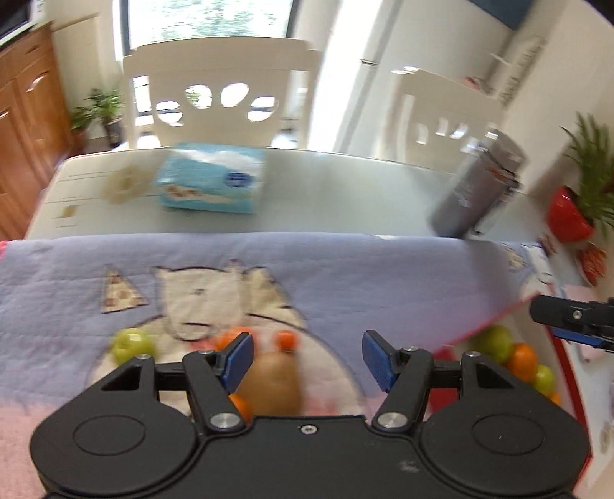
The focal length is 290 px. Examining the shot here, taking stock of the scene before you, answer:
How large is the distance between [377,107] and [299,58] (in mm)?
634

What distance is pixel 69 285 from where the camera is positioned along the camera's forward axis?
9.31 inches

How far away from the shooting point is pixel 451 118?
0.53 meters

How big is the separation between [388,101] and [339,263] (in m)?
0.38

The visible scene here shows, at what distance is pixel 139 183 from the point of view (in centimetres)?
36.3

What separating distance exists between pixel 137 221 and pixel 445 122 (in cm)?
63.6

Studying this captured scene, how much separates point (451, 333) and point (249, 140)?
0.47m

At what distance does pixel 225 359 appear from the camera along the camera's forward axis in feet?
0.32

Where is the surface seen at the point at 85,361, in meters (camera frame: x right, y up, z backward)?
(-0.221, -0.092, -0.211)

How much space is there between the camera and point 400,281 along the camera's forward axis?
0.33 metres

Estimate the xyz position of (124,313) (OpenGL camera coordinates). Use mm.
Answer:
(-186, -45, -245)

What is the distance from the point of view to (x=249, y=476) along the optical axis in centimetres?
4.4

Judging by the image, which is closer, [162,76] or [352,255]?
[352,255]

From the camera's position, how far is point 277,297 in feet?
0.96

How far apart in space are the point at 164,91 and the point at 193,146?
0.19 metres

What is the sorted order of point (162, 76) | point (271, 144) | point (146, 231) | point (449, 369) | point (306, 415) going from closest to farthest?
point (449, 369)
point (306, 415)
point (146, 231)
point (162, 76)
point (271, 144)

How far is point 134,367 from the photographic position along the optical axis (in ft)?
0.26

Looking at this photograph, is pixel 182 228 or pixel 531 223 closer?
pixel 182 228

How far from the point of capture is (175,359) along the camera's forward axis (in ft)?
0.79

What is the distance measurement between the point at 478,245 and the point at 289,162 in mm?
326

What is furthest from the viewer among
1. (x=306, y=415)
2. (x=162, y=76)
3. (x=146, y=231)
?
(x=162, y=76)

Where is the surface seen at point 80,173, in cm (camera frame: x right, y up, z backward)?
(-38.4, 16.2, -35.2)
